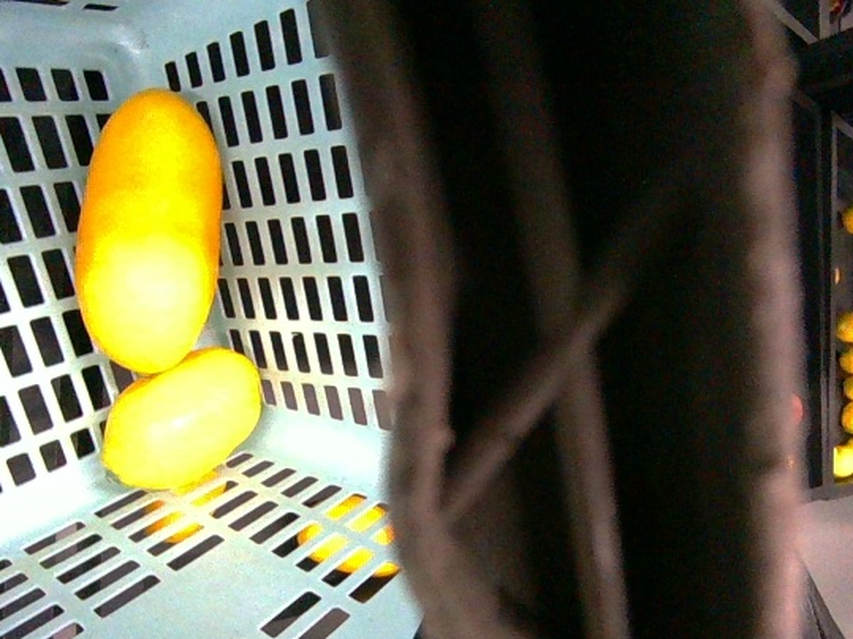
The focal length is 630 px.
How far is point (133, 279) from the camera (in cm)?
24.8
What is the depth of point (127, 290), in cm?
24.8
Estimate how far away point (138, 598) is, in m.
0.244
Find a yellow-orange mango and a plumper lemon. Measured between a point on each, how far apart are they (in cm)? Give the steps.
Yellow-orange mango: pixel (147, 222), depth ≈ 25.1 cm
Plumper lemon: pixel (184, 415), depth ≈ 28.8 cm
Offset in the image plane ≈ 7.9 cm
Depth offset = 28.8 − 25.1 = 3.7 cm
Distance = √(offset in the image plane² + depth offset²) = √(7.9² + 3.7²) = 8.7 cm
